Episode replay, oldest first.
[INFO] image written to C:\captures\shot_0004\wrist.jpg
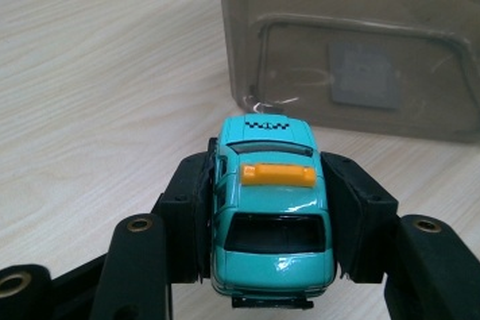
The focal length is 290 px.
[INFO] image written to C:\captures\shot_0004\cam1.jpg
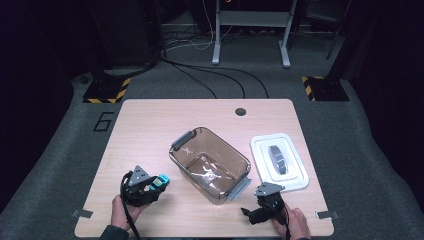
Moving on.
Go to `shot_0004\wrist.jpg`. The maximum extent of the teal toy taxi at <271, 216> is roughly 0.061 metres.
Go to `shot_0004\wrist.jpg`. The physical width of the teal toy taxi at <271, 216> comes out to 0.032 metres.
